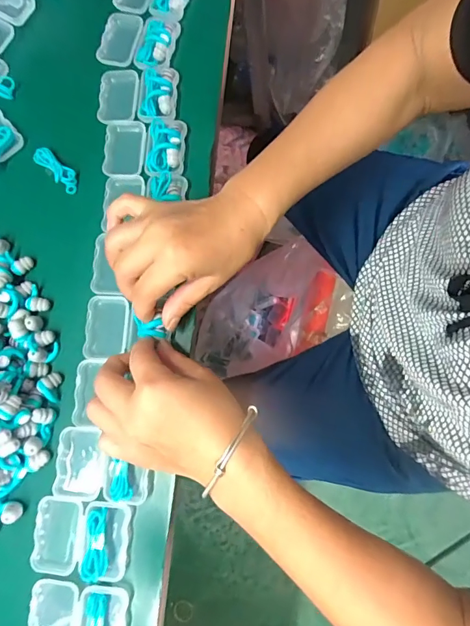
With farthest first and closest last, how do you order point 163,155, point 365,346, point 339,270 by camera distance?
point 339,270
point 365,346
point 163,155

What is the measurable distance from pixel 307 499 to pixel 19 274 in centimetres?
31.0

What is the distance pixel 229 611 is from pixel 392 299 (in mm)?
941

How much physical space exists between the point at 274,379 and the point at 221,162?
707 millimetres

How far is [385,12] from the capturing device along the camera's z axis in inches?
30.95

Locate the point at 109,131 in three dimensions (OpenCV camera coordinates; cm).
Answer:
(-12.0, -17.4, 39.3)

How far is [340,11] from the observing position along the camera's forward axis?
0.868 metres

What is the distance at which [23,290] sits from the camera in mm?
370

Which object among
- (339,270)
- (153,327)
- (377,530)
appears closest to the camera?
(153,327)

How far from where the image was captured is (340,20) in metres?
0.847

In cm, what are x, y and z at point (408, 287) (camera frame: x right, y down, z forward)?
(16.2, -2.4, 37.8)

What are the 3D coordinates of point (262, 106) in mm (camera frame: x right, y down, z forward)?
(73, -547, 1082)

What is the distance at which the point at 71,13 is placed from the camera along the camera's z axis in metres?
0.459

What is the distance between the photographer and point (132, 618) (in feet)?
1.035

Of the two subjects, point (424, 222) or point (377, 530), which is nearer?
point (424, 222)

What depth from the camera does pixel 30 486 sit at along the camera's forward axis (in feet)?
1.154

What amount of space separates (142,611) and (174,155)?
378 mm

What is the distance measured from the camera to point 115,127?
395mm

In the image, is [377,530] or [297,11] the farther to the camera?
[377,530]

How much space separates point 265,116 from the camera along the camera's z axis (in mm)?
1096

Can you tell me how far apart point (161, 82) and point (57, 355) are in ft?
0.892

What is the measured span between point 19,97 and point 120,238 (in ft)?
0.820

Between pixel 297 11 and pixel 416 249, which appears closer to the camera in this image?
pixel 416 249
